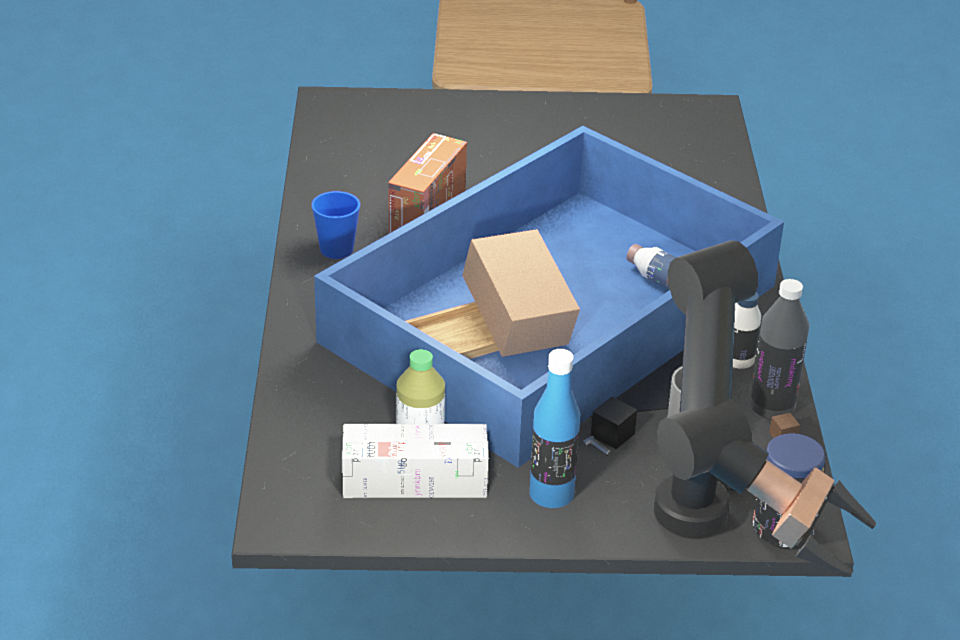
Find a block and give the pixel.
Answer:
[784, 425]

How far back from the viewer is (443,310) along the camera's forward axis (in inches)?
107.64

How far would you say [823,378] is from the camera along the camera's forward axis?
11.918 feet

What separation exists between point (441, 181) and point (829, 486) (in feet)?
3.332

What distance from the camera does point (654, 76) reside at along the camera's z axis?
4.604 metres

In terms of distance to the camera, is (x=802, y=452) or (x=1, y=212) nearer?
(x=802, y=452)

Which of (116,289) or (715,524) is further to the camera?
(116,289)

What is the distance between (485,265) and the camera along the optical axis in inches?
104.76

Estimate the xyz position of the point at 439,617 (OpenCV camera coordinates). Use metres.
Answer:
(-0.068, 0.502, 3.079)

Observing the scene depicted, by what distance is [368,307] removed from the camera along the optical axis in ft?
8.413

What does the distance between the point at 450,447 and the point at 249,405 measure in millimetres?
1183

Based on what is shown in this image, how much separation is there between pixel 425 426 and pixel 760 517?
1.499 feet

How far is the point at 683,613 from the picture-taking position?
3.102m

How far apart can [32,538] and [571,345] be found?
110.6 centimetres

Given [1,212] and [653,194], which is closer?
[653,194]

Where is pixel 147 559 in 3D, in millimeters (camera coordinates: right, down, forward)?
(-578, 416, 3170)

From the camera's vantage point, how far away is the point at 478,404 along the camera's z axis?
2.481 meters

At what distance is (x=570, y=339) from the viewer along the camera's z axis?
106.75 inches

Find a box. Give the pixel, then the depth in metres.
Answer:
(415, 460), 2.387 metres
